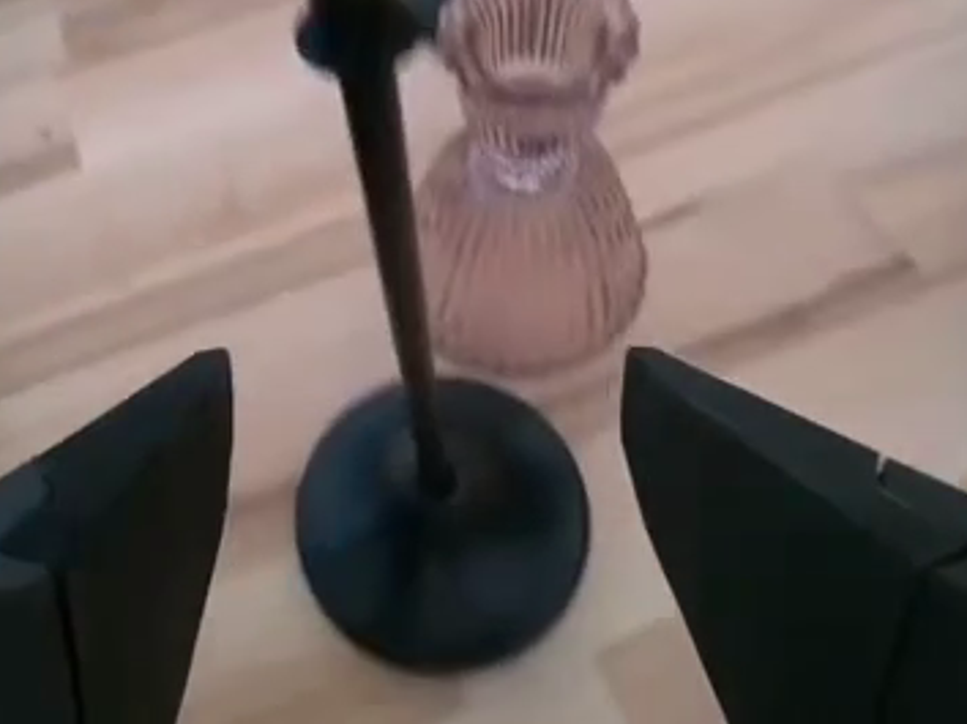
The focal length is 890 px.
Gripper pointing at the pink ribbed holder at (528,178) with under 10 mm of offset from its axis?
No
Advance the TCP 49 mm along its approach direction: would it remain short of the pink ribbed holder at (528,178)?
Yes
